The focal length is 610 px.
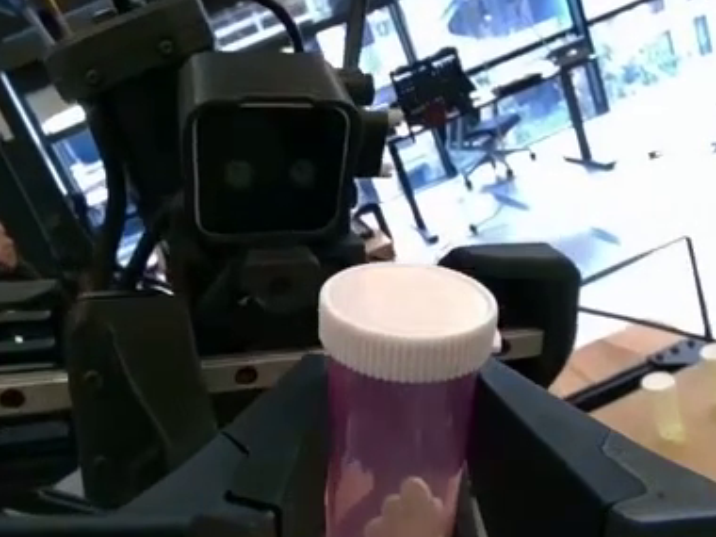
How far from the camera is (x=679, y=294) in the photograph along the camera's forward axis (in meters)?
2.479

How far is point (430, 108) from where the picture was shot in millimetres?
4433

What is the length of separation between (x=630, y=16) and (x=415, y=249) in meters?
2.287

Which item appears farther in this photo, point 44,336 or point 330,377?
point 44,336

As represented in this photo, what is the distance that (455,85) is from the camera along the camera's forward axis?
14.538ft

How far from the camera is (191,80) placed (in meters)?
0.168

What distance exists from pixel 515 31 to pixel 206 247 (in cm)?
477.5

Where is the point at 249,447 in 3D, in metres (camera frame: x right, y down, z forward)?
(-0.013, 0.021, 0.071)

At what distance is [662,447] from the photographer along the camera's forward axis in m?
0.531

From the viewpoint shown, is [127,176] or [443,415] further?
[127,176]

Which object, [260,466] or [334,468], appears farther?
[334,468]

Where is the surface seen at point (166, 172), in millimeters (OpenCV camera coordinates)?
(-64, -32, 207)

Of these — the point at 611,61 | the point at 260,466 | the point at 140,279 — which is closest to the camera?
the point at 260,466

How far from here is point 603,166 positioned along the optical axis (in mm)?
4353

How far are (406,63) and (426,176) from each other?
2.699 ft

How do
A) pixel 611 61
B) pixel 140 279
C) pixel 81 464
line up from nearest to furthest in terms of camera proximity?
pixel 81 464, pixel 140 279, pixel 611 61

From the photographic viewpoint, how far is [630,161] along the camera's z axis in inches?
168.56

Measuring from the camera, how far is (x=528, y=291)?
0.638ft

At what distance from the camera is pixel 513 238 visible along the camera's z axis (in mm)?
3745

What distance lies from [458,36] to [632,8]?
1190mm

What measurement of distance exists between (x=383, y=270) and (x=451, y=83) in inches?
180.22

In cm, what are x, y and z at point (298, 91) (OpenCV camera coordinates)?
(-1.6, -4.8, 16.8)

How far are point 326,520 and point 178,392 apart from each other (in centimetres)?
5.9
